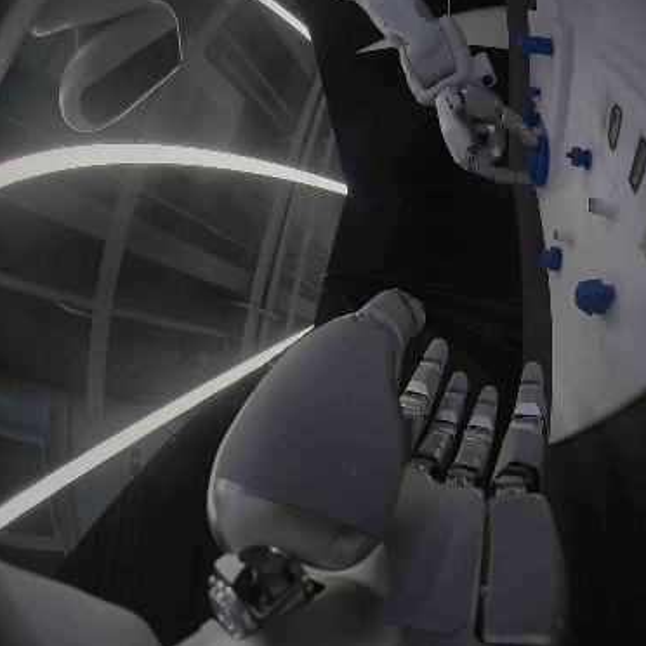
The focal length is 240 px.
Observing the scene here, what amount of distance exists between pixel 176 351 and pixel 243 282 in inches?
35.70

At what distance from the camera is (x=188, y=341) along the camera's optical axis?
216.1 centimetres

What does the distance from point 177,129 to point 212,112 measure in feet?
1.241

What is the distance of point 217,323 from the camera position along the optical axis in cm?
234.0

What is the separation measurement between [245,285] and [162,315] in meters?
0.901

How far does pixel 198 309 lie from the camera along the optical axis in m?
2.193

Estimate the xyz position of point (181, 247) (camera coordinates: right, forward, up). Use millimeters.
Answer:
(-1345, 1986, 558)

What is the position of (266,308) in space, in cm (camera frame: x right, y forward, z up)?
(-59.2, 244.0, 12.3)

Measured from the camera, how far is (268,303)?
243.5 centimetres

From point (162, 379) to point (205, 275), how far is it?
916mm

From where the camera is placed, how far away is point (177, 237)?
1947 mm

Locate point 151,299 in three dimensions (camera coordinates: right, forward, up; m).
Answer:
(-1.569, 1.863, 0.168)

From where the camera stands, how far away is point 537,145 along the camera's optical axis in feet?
0.596

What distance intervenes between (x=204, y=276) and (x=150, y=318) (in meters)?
0.610

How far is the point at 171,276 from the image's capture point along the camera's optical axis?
196.3cm

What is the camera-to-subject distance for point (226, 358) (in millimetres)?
2433

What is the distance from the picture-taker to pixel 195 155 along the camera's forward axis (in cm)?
127.9

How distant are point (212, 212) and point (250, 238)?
474 millimetres
